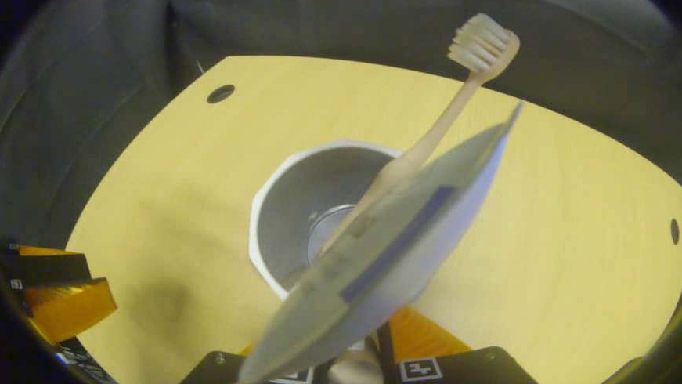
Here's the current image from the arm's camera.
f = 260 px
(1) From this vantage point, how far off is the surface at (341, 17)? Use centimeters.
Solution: 35.3 cm.
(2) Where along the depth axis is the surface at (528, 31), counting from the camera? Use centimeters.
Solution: 21.1 cm.
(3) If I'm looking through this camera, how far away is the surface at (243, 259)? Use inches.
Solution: 9.0 in.
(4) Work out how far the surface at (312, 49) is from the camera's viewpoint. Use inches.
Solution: 17.7 in.
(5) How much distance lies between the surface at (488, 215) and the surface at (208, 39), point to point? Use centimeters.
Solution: 82.2 cm.
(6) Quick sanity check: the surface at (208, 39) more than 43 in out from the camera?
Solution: No.
